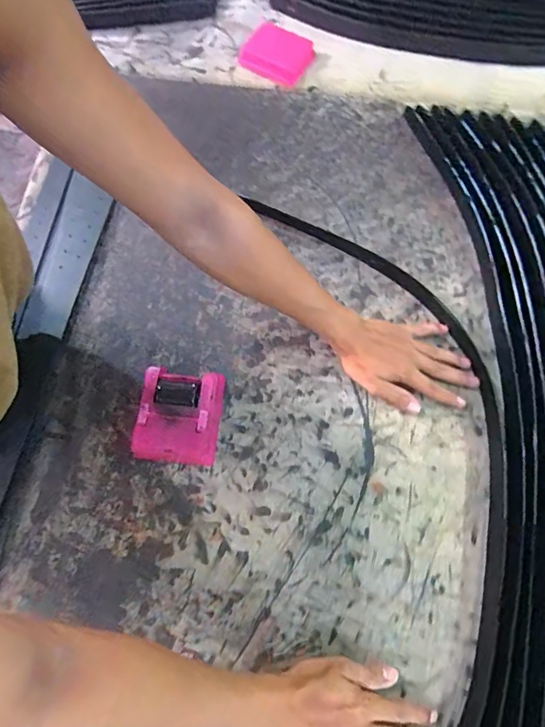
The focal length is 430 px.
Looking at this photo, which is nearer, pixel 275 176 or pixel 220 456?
pixel 220 456

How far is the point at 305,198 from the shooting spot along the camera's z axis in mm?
644

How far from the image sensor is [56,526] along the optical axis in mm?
528

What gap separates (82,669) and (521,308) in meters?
0.639

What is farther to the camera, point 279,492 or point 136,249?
point 136,249

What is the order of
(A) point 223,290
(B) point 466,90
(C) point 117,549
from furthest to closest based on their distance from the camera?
1. (B) point 466,90
2. (A) point 223,290
3. (C) point 117,549

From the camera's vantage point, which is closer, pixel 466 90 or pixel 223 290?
pixel 223 290

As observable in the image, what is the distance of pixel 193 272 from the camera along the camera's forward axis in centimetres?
61.5

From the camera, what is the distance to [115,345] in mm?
591

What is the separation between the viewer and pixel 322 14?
2.323 feet

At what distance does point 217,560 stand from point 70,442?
0.237 m

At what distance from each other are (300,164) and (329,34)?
25.5 centimetres

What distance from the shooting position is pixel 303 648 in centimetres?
47.7

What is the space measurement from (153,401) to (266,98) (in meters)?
0.515

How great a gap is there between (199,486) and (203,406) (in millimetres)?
100

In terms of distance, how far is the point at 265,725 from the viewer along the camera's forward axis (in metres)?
0.399

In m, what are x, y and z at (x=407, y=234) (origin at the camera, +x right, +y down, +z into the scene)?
(0.194, -0.187, 0.624)

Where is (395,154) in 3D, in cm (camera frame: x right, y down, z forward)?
(18.7, -31.8, 65.5)

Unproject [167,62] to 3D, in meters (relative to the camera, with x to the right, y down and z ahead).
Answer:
(-0.178, -0.510, 0.730)

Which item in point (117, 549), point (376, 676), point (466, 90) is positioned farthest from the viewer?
point (466, 90)

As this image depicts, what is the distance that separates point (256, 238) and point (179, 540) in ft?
1.184

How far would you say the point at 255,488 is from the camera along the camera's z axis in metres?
0.531

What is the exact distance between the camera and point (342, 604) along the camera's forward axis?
1.610ft
